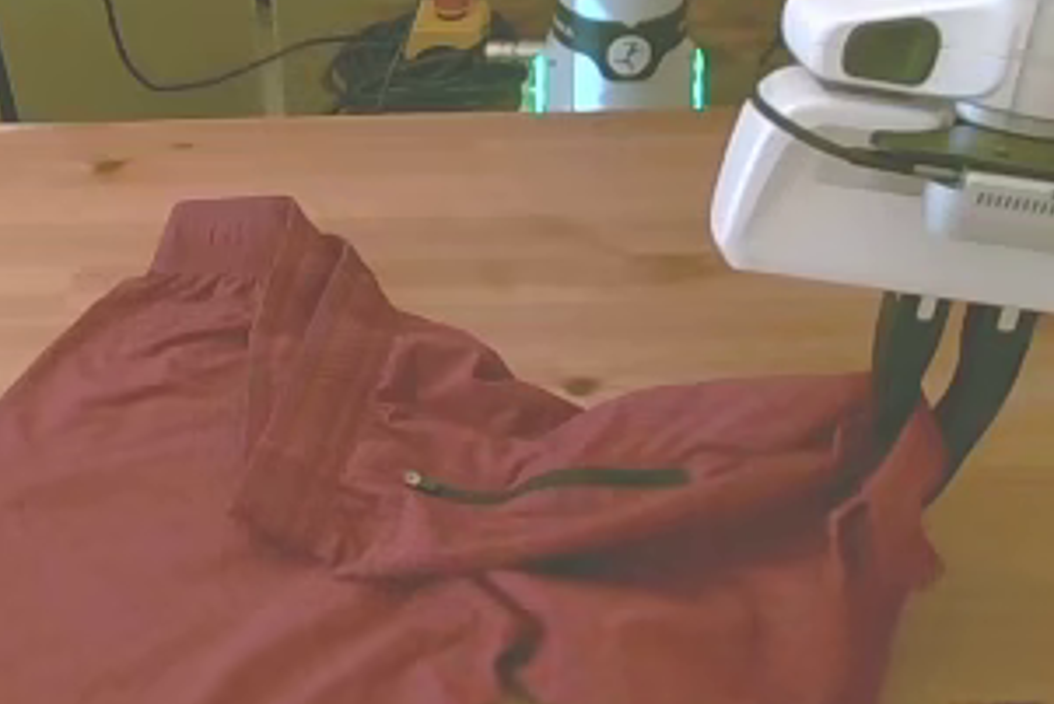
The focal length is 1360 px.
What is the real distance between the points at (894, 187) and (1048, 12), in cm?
8.1
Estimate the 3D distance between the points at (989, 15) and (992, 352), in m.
0.139
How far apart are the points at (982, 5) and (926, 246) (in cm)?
9.3
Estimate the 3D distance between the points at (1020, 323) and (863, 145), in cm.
9.6
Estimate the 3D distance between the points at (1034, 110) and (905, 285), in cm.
8.4
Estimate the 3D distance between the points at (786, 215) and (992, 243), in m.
0.075
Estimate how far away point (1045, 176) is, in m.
0.487
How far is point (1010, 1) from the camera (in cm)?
44.6
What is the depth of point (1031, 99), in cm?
45.2
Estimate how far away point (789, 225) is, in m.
0.499
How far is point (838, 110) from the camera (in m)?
0.474
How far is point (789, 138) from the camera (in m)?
0.484
